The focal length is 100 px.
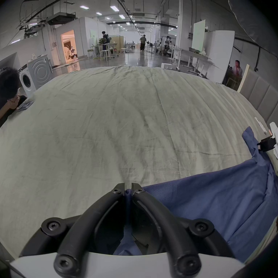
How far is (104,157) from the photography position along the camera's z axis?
19.1 centimetres

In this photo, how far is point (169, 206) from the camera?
4.92 inches

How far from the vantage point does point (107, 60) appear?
132.33 inches

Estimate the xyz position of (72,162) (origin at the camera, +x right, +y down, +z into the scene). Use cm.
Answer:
(-13.3, 4.8, 17.6)

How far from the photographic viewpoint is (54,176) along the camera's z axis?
151mm

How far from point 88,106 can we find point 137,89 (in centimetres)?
20.4

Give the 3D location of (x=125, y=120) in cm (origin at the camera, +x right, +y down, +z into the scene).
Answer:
(-3.5, -4.7, 26.0)

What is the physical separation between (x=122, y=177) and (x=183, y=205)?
0.371ft

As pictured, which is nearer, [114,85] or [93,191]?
[93,191]

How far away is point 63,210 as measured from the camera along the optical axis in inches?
4.54

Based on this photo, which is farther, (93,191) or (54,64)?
(54,64)

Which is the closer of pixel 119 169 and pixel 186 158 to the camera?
pixel 119 169

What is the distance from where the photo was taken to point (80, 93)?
0.35m

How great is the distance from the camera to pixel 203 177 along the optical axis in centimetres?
14.4

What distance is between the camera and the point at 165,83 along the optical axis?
17.91 inches

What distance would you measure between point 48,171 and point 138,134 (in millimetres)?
221

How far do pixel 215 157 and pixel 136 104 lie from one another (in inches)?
10.54
